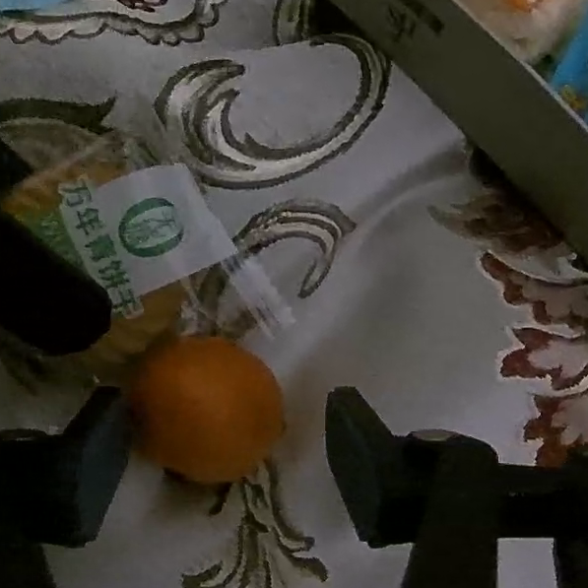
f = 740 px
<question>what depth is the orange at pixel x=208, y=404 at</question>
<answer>roughly 0.161 metres</answer>
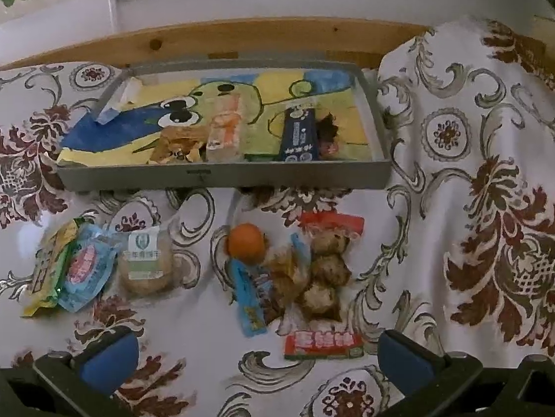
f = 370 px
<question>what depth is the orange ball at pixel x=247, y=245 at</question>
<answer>roughly 0.332 metres</answer>
